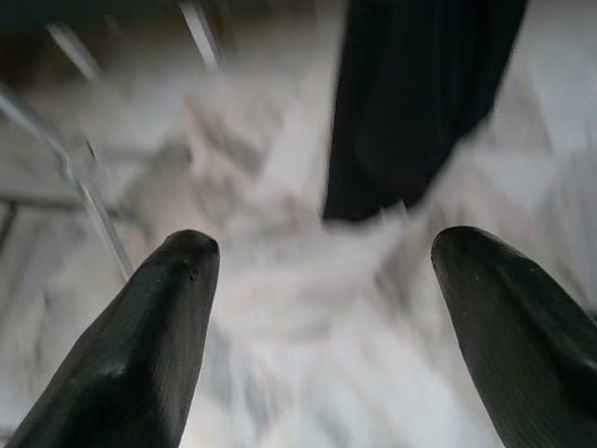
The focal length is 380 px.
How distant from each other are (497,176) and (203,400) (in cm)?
74.3

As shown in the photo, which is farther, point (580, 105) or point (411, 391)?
point (580, 105)

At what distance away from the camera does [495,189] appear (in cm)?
79.0

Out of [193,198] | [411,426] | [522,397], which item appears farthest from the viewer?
[193,198]

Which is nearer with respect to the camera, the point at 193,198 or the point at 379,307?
the point at 379,307

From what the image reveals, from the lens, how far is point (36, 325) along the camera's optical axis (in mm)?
819

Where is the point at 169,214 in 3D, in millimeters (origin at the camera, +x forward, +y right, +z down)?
(884, -313, -22)

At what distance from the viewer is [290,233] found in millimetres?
819

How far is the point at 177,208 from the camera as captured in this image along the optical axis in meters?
0.887

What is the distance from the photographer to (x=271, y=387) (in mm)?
686

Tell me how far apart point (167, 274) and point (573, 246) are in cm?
86.3

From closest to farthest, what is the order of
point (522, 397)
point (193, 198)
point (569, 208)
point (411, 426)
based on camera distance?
point (522, 397) → point (411, 426) → point (569, 208) → point (193, 198)

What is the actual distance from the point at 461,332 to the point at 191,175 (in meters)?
0.907

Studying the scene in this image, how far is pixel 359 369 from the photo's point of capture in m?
0.674

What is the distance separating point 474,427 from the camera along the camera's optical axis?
1.990 feet

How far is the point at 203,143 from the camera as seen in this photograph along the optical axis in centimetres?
96.8

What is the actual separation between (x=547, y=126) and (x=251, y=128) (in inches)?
26.95

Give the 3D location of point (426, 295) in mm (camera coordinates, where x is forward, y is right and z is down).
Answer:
(718, 236, 137)

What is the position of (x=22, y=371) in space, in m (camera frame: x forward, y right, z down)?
(0.784, -0.587, 0.309)

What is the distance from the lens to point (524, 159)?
806 mm

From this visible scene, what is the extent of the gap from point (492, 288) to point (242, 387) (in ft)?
2.307

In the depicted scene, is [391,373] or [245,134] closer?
[391,373]

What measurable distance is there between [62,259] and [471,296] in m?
0.999
